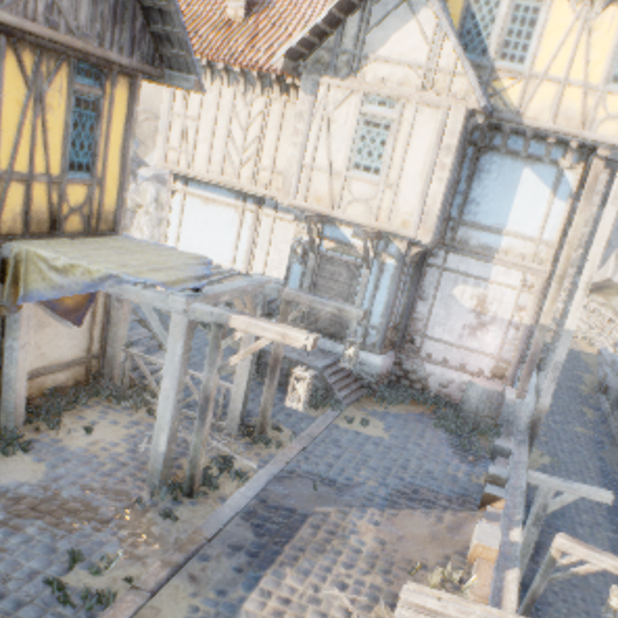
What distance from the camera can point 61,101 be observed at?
1094 cm

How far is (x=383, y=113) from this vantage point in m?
16.0

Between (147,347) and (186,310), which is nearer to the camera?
(186,310)

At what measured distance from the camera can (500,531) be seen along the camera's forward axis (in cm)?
1016

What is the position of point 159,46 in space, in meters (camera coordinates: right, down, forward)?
(-2.55, -4.43, 12.46)

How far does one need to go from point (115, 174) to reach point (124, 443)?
191 inches

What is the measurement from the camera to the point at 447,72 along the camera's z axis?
15.5 m

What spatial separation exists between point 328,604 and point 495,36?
12.7m

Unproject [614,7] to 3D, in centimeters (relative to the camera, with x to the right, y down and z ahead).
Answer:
(641, -617, 1459)

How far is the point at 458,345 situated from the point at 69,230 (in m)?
9.72

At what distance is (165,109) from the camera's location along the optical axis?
19772 millimetres

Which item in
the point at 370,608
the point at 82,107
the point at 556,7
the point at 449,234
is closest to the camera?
the point at 370,608

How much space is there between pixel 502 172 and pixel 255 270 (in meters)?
7.39

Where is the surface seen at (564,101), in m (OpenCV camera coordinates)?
(5.63, -4.44, 15.09)

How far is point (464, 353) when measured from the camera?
55.9 ft

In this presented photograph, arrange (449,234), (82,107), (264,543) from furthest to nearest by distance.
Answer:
1. (449,234)
2. (82,107)
3. (264,543)

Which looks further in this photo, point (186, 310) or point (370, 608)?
point (186, 310)

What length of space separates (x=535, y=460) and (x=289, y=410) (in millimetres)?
10354

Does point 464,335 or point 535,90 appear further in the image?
point 464,335

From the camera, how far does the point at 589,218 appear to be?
48.2 metres

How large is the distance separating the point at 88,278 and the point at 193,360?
6864 millimetres

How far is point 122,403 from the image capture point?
12883 mm

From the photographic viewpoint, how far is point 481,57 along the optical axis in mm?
15572
